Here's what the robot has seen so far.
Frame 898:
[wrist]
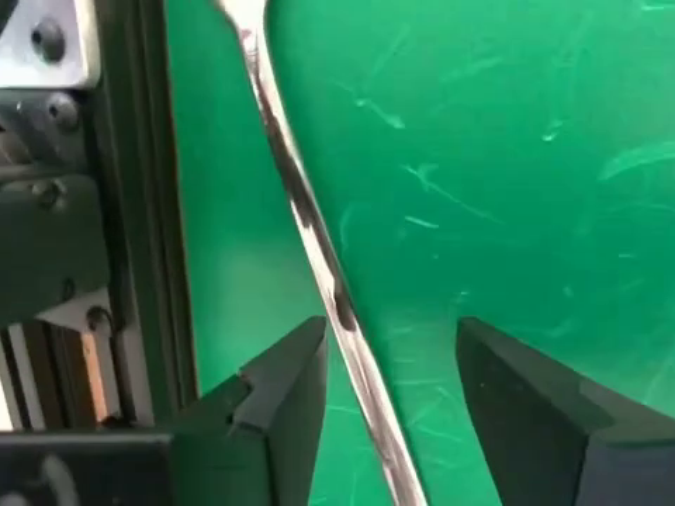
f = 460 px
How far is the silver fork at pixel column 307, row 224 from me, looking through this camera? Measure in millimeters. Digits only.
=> 127
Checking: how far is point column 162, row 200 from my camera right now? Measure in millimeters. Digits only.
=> 137
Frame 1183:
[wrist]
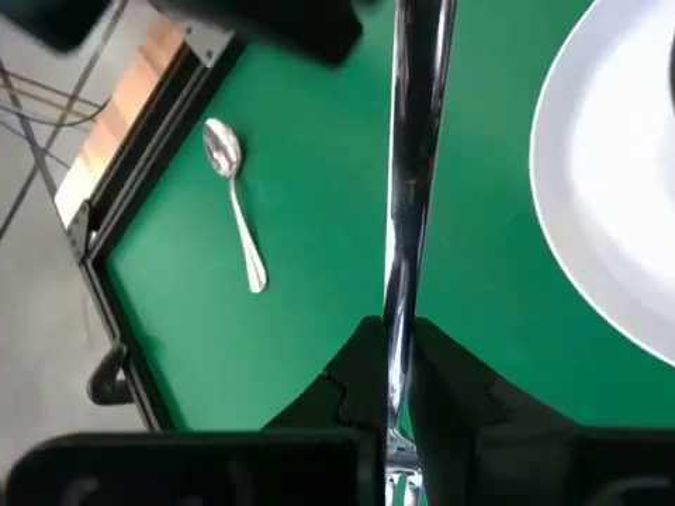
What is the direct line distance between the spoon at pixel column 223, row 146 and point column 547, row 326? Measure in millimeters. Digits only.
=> 334
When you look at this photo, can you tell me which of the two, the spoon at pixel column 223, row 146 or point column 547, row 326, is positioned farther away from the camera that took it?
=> spoon at pixel column 223, row 146
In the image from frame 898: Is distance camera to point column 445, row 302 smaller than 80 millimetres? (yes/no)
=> no
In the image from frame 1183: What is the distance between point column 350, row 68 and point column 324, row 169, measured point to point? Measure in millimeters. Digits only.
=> 89
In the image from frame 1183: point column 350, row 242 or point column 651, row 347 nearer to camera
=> point column 651, row 347
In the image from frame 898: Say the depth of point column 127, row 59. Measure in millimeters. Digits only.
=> 119
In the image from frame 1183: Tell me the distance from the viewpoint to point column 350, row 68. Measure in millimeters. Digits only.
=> 387
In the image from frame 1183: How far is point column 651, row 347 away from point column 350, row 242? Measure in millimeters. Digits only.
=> 213
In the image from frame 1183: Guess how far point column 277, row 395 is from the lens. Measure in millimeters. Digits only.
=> 393
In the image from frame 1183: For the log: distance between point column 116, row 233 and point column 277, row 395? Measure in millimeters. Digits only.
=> 310
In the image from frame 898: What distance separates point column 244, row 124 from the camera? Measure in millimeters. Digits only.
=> 128
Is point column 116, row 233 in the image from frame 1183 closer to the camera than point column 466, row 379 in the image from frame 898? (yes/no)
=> no
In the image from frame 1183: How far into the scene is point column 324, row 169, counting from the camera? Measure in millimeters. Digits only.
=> 390
